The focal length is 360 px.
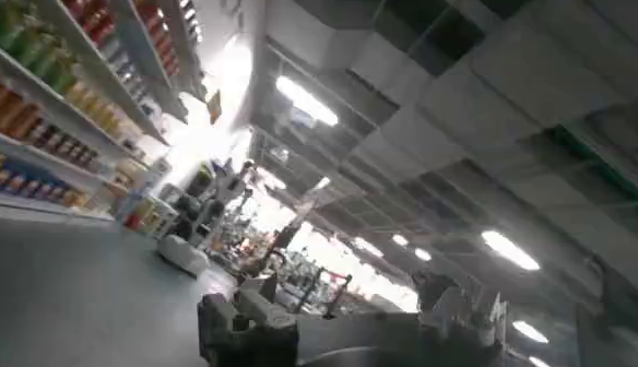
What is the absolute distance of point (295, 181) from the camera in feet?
34.673

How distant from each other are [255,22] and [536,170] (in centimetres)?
435.5

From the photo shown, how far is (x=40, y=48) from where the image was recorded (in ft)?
5.453

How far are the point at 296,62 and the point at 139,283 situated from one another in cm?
426.6

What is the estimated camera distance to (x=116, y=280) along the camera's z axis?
2541 mm

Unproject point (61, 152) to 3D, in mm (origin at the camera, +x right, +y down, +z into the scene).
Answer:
(-1767, -212, 2539)

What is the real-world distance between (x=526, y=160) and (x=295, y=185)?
6.950m

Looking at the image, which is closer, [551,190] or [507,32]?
[507,32]

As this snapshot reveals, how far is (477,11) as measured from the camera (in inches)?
130.00

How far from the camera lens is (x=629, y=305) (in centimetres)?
101.1

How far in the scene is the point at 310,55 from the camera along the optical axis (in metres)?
5.399

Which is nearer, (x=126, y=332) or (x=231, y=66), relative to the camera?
(x=126, y=332)

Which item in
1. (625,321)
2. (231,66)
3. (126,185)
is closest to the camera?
(625,321)

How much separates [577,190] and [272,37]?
15.655 ft

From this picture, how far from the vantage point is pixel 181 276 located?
4.238 meters

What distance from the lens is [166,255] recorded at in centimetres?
447.4

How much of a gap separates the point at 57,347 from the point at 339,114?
5.891 meters

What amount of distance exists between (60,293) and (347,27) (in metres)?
4.026

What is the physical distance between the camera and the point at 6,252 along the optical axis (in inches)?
72.58

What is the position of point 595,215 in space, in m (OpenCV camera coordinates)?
(3.440, 0.398, 4.311)

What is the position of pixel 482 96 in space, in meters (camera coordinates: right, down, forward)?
(1.626, -0.861, 3.554)

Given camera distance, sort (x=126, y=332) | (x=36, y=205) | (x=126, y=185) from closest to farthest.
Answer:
(x=126, y=332) → (x=36, y=205) → (x=126, y=185)

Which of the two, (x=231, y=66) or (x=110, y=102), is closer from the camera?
(x=110, y=102)
